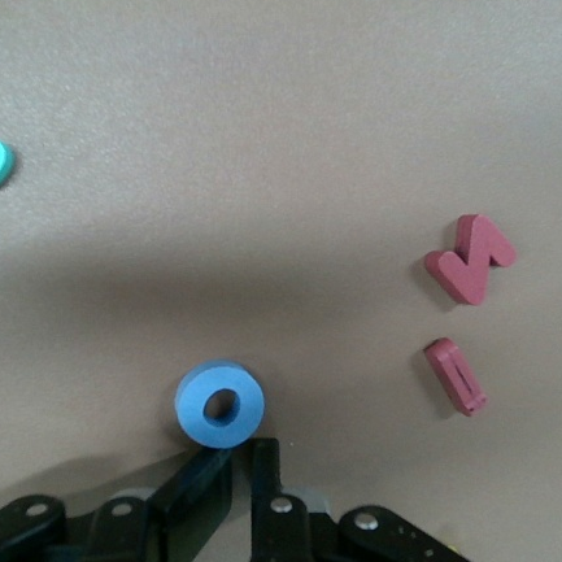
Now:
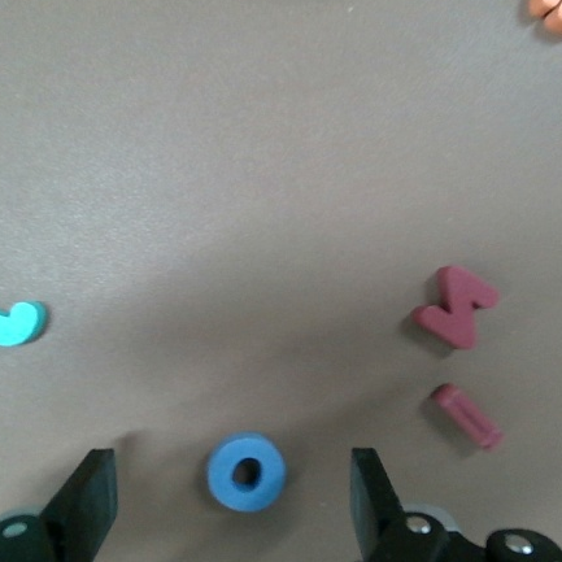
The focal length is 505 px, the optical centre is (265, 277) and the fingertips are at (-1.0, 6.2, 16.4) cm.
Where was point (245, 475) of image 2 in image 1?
[219, 408]
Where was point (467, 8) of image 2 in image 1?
out of view
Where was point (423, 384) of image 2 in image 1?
[422, 334]
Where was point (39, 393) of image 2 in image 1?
out of view
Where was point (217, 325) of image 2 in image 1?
[218, 224]
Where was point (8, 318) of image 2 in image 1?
out of view
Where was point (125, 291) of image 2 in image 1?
[117, 157]
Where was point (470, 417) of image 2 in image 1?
[462, 377]
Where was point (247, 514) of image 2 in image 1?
[216, 450]
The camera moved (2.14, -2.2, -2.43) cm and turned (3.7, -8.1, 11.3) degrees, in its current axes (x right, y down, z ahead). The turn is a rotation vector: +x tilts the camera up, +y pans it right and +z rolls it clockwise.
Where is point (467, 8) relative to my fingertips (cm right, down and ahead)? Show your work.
Same point in image 1: out of view, so can't triangulate
Estimated depth ≈ 18.5 cm
Right of the camera ≈ 7.5 cm
Down from the camera ≈ -10.0 cm
From the fingertips = (right, down, depth) - fingertips = (7.5, -10.0, 18.5) - (-1.0, 6.2, 16.4) = (8.5, -16.2, 2.1) cm
Between the fingers? no
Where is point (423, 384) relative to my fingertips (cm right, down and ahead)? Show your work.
Same point in image 1: (422, 334)
Lens distortion: small
Without the rotation = (422, 334) rotated by (-3.7, 8.1, -11.3) degrees = (518, 330)
Shift in x = 518 - 423 = 95 px
Pixels from centre = 518 - 265 = 253 px
Depth = (focal length * move right - pixels from centre * move ahead) / shift = (505 * 2.14 - 253 * (-2.43)) / 95 = (1080.7 - (-614.79)) / 95 = 1695.49 / 95 = 17.8 cm
Right of the camera = (x - centre x) * depth / focal length = (423 - 265) * 17.8 / 505 = 5.6 cm
Down from the camera = (y - centre y) * depth / focal length = (384 - 277) * 17.8 / 505 = 3.8 cm
From the fingertips = (right, down, depth) - fingertips = (5.6, 3.8, 17.8) - (-1.0, 6.2, 16.4) = (6.6, -2.4, 1.4) cm
Between the fingers? no
